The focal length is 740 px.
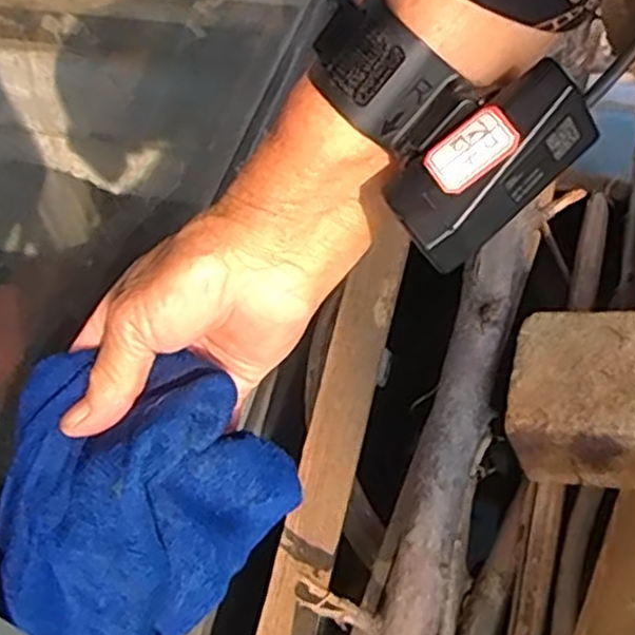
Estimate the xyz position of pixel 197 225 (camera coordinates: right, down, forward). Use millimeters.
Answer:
(-47, -36, 290)

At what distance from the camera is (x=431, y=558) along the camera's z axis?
0.413 metres

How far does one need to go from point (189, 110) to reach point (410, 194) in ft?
3.030

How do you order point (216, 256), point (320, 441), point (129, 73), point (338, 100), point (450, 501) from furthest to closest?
1. point (129, 73)
2. point (320, 441)
3. point (450, 501)
4. point (216, 256)
5. point (338, 100)

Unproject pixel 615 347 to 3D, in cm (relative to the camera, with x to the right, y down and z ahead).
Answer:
(16.7, 1.7, 41.5)

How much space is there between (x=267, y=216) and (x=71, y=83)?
2.678 ft

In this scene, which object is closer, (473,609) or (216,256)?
(216,256)

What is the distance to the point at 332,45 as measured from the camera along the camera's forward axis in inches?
10.43

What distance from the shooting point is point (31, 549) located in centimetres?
30.6

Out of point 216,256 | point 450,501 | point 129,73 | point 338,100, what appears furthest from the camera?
point 129,73

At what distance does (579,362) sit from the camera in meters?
0.421

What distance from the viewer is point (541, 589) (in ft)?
1.465

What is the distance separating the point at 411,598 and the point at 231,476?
0.524 feet

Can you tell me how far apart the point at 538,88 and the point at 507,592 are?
34.0 centimetres

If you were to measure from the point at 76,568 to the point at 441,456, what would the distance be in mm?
222

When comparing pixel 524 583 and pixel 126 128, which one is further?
pixel 126 128

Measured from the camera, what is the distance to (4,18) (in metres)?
0.935

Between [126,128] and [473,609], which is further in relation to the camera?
[126,128]

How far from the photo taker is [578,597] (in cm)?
44.8

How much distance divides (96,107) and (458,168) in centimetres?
89.5

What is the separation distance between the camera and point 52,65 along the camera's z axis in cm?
95.5

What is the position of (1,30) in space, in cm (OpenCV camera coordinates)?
(-39.8, -36.2, 94.2)

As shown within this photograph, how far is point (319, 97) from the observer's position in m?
0.261
